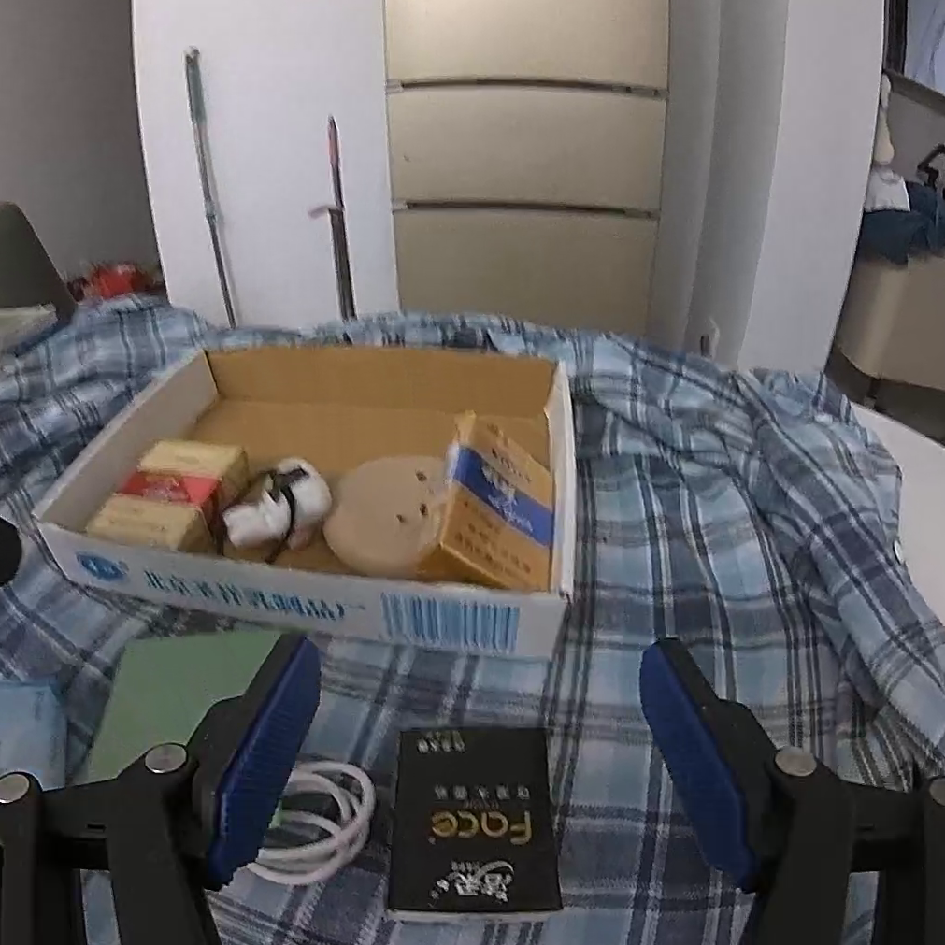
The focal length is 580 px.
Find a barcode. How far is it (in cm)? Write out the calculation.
Pixel: (417, 620)
Edge pixels: (384, 618), (516, 630)
Size in pixels = sqrt((516 - 384)^2 + (630 - 618)^2) = 133 px
Real size: about 4.9 cm
Distance = focal length * real size / size in pixels = 580 * 4.9 / 133 = 21.4 cm
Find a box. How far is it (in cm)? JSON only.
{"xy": [338, 408], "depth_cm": 35.8}
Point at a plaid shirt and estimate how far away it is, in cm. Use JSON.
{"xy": [738, 501], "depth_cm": 27.0}
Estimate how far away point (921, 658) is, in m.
0.165
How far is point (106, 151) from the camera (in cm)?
234.3
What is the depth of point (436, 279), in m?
1.107
